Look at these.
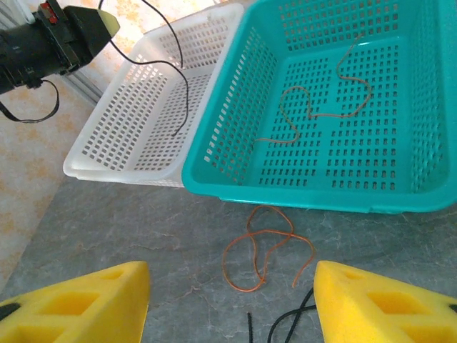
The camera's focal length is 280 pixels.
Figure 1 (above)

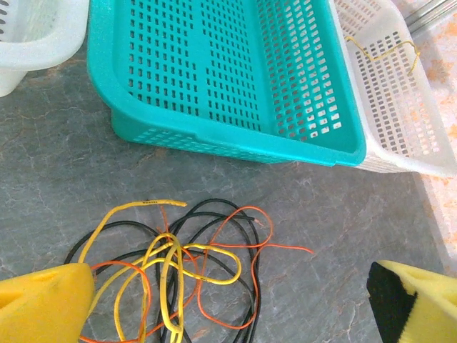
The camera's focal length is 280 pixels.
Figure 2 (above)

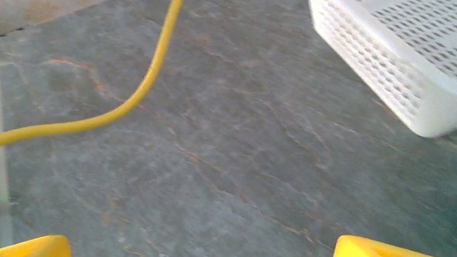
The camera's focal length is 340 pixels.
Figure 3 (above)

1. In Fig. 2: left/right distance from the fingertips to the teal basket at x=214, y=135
Just about 0.9 centimetres to the left.
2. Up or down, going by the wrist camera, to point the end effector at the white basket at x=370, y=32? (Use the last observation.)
Head up to aim at the white basket at x=370, y=32.
